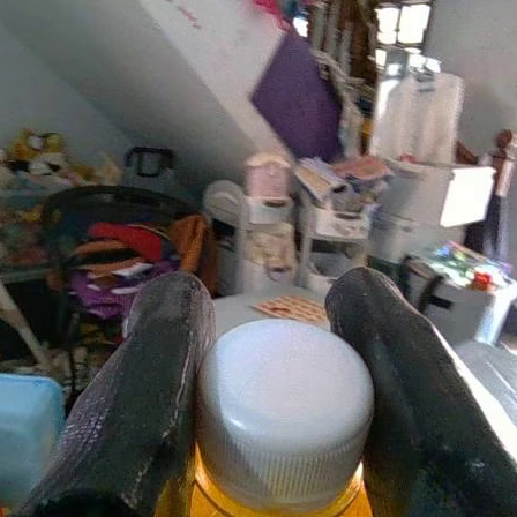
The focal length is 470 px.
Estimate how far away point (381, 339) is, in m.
0.07
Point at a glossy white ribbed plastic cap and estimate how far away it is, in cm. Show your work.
Pixel: (284, 416)
Opposite edges: (280, 511), (289, 320)
Size in the image = √((289 - 280)² + (511 - 320)²) = 191 px
True size ≈ 2.9 cm
Depth = focal length · true size / size in the image = 470 · 2.9 / 191 = 7.1 cm
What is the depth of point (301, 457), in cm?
6.4
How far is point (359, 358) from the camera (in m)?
0.08
